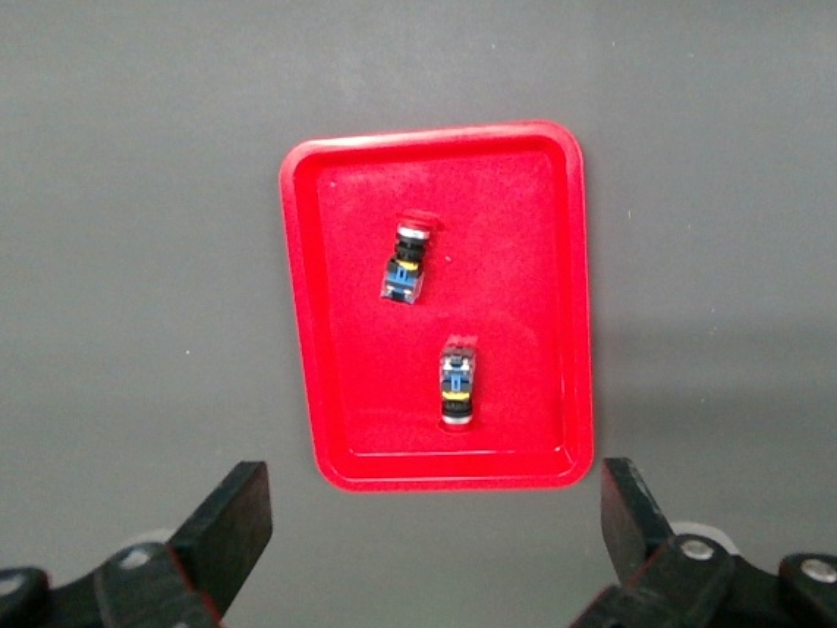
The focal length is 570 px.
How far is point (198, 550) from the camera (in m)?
0.115
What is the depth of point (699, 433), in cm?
53.7
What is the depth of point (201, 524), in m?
0.118
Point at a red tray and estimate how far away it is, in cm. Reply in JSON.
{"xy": [500, 187], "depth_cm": 51.2}
